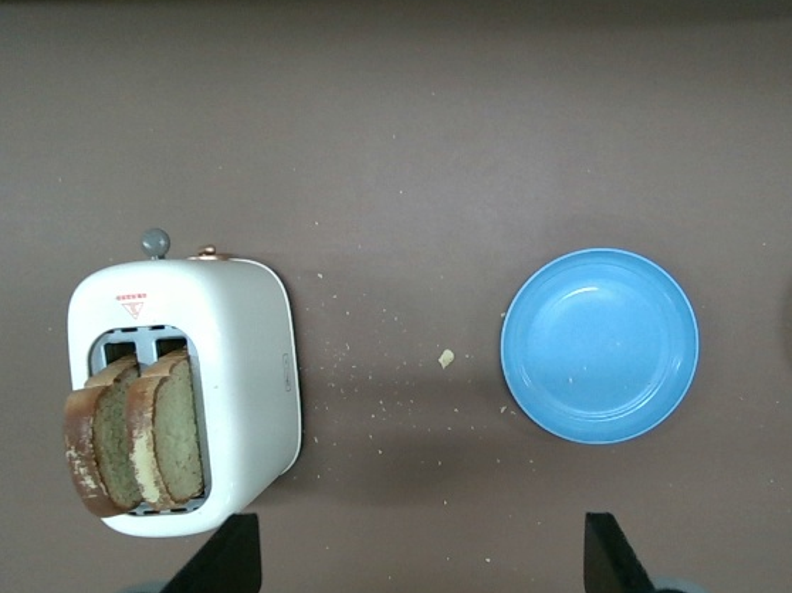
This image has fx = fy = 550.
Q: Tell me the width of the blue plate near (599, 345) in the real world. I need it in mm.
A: About 201 mm.
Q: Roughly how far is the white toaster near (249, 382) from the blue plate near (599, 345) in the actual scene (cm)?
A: roughly 33.9 cm
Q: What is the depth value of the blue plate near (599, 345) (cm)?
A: It's about 56.8 cm away.
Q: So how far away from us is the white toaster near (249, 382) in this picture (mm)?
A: It's 454 mm away.
